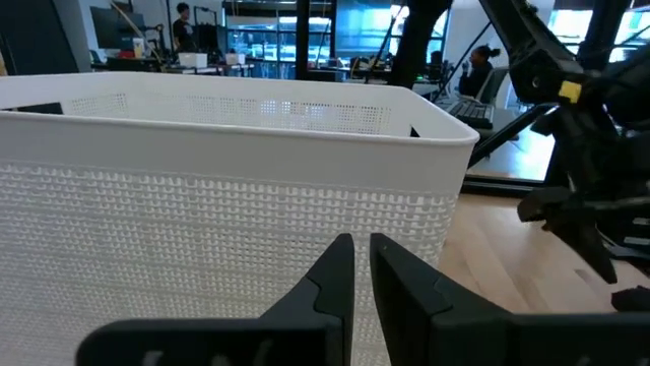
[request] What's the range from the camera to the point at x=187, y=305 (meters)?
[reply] 0.192m
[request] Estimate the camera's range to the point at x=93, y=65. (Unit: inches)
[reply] 127.2in
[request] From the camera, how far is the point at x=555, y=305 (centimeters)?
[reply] 36.4cm
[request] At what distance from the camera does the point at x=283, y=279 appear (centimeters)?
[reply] 17.8cm
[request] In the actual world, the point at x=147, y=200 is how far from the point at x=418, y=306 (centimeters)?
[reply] 14.8cm
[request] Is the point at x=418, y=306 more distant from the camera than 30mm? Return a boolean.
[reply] True
